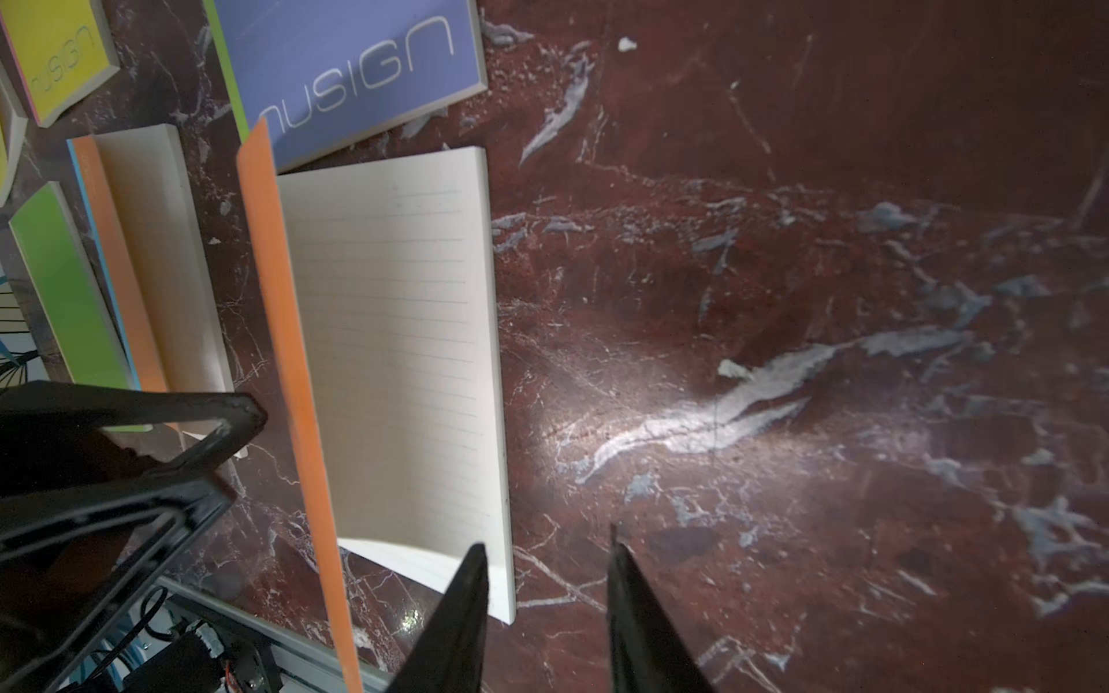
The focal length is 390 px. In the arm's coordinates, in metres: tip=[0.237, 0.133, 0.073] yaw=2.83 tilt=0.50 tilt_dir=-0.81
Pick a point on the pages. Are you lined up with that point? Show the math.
Pages: at (396, 335)
Going straight down, the gripper lands at: (620, 443)
Offset right in the image ~ -0.114 m
Offset up in the image ~ 0.028 m
Image right, in the arm's axes = (cos(yaw), sin(yaw)) = (cos(2.83), sin(2.83)) = (-0.952, 0.307)
Image up, in the arm's axes = (-sin(yaw), cos(yaw)) = (-0.307, -0.952)
Move = offset right * image right + offset up * image up = -0.114 * (-0.952, 0.307) + 0.028 * (-0.307, -0.952) = (0.100, -0.062) m
New position = tip + move = (0.237, 0.133) + (0.100, -0.062) = (0.337, 0.071) m
Length of the move = sqrt(0.100**2 + (-0.062)**2) = 0.118 m
Lined up (within 0.02 m)? 0.118 >= 0.02, so no
